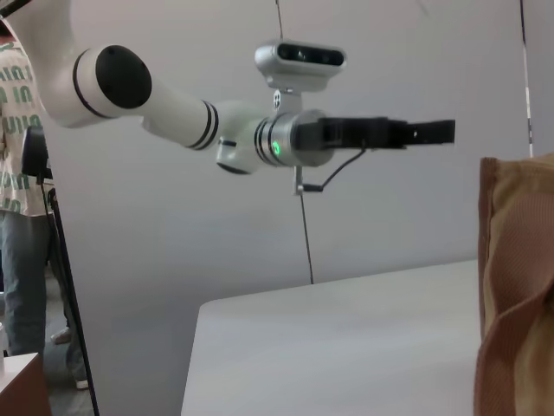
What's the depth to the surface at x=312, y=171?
89.2 centimetres.
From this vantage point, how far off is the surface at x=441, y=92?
90.8 centimetres.
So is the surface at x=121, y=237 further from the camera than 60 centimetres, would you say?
Yes.
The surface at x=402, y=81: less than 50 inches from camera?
Yes.
